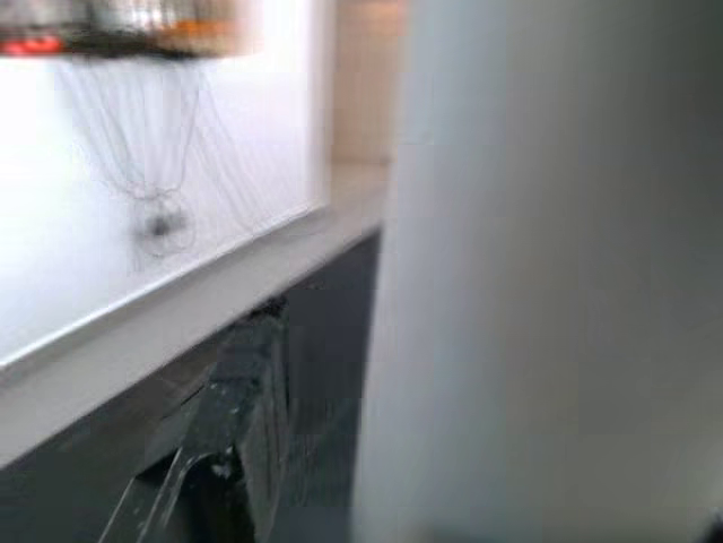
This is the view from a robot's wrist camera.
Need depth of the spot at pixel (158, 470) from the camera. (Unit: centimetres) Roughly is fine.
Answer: 6
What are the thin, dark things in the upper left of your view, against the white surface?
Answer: They look like thin wires or cords hanging down and gathering together.
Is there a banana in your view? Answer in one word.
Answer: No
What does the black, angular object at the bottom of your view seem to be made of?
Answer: It seems to be made of hard black plastic or painted metal.
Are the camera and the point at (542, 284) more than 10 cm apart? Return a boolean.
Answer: false
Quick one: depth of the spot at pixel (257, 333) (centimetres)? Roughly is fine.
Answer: 9
